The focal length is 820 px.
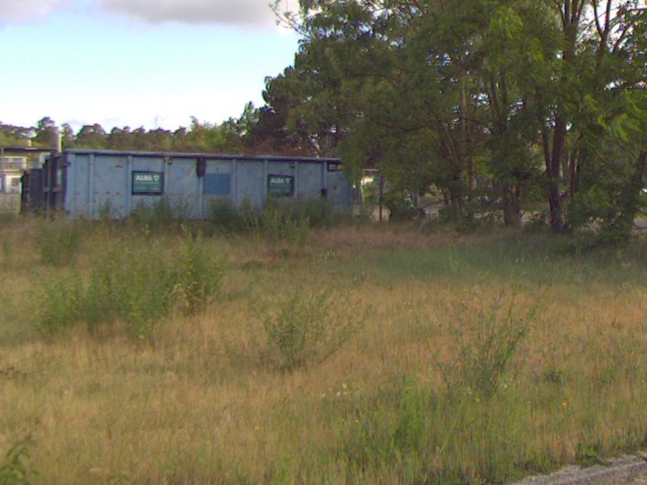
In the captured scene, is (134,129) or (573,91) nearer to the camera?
(573,91)

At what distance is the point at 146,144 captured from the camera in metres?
19.7

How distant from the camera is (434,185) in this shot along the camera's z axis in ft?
49.7

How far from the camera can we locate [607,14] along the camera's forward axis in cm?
1381

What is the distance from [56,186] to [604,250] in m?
11.1

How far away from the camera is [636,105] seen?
34.5ft

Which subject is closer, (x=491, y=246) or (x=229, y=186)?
(x=491, y=246)

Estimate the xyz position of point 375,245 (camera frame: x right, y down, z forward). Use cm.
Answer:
(84, 5, 1298)

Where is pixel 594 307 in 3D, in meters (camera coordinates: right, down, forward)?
(3.01, 0.71, 8.86)

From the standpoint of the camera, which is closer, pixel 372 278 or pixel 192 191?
pixel 372 278

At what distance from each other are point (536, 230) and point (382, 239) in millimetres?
2735

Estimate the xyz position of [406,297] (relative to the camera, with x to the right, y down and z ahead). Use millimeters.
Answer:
(950, 598, 9314)

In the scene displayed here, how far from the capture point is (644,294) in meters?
9.61

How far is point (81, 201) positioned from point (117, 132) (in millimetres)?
2540

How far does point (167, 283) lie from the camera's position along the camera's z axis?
7790mm

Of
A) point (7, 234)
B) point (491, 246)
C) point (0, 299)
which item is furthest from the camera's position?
point (7, 234)

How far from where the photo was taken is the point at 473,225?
14678 millimetres

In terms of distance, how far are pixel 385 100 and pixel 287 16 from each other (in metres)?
4.77

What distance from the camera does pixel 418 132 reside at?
18178 millimetres

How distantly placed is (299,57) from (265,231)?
14.7 feet

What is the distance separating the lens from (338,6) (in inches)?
575

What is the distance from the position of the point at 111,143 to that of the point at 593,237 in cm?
1212

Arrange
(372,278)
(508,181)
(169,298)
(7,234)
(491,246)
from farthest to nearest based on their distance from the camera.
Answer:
(508,181), (7,234), (491,246), (372,278), (169,298)
